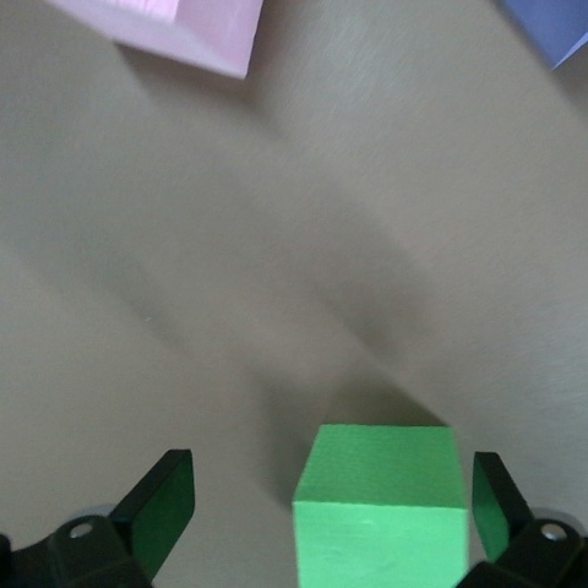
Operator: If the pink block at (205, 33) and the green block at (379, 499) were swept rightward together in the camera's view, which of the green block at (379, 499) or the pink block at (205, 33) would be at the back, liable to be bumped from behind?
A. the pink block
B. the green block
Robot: A
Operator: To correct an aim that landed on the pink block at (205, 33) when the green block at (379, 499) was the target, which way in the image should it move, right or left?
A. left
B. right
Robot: B
